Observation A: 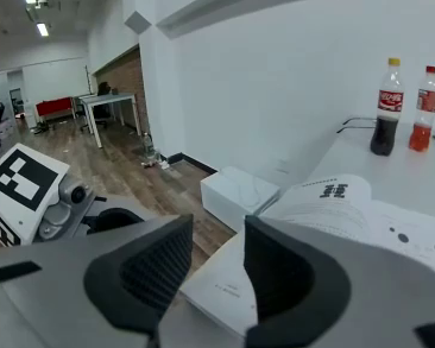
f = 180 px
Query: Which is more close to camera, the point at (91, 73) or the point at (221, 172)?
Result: The point at (221, 172) is the nearer one.
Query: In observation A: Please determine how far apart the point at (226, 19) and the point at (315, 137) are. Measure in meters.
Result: I get 0.99 meters.
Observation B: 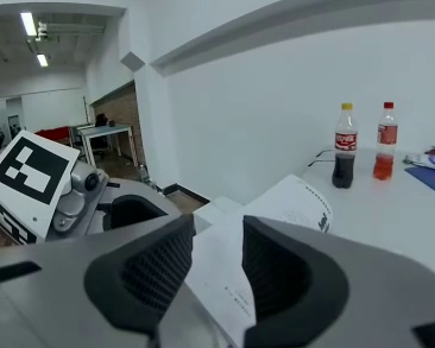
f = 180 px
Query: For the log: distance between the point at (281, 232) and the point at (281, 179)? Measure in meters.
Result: That's roughly 1.14 meters.
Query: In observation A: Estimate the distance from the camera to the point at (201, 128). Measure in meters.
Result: It's 1.65 meters away.
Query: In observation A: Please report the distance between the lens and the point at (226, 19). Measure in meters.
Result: 0.94 meters from the camera.
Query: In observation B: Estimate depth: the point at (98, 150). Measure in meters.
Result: 4.16 meters or so.
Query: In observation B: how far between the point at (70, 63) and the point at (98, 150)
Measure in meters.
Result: I get 3.56 meters.
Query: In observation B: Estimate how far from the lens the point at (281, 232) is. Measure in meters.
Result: Its depth is about 0.09 meters.
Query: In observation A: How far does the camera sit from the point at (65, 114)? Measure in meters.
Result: It's roughly 4.70 meters from the lens.
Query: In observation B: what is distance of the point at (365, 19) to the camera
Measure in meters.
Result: It's 0.48 meters away.
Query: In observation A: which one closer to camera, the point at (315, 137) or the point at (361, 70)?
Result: The point at (361, 70), by the look of it.
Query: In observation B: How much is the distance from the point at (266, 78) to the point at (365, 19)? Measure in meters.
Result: Straight line: 0.62 meters.
